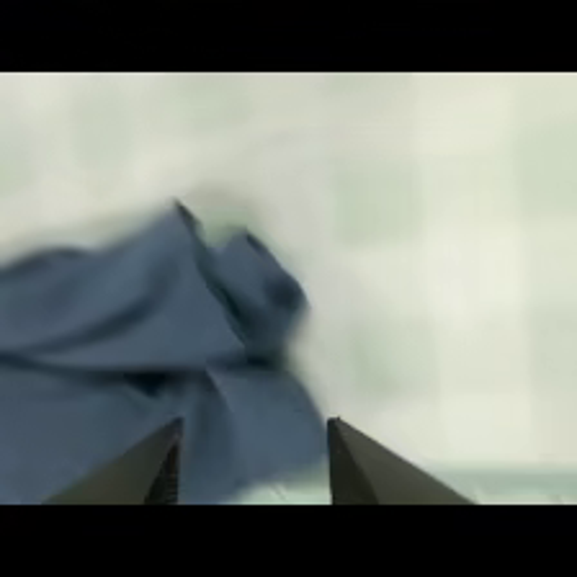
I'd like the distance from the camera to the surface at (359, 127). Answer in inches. 10.9 inches.
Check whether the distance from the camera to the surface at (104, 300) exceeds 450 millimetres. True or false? False.
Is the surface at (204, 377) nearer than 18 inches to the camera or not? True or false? True.
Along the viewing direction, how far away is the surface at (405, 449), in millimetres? 296 millimetres.
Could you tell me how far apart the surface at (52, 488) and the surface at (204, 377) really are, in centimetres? 14.1 centimetres.
